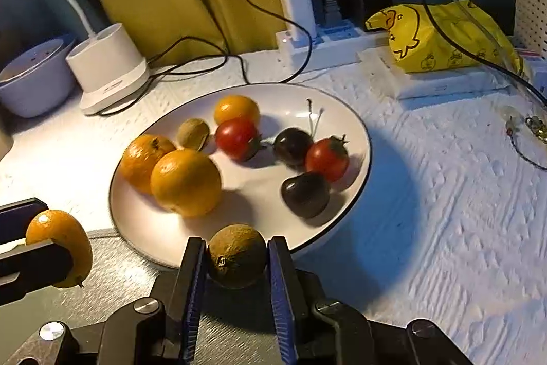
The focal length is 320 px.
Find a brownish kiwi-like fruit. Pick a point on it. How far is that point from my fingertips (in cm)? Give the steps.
Where the fingertips would meet: pixel (238, 249), depth ≈ 12.9 cm
Brownish kiwi-like fruit: pixel (237, 255), depth ≈ 11.0 cm
Forward = object depth − fingertip depth = 11.0 − 12.9 = -1.9 cm
Right of the fingertips ≈ -0.1 cm
Down from the fingertips ≈ -0.4 cm
Straight-line distance = √(forward² + right² + down²) = √((-1.9)² + (-0.1)² + (-0.4)²) = 1.9 cm
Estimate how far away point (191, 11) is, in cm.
36.5
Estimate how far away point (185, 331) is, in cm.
7.2
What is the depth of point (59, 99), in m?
0.407
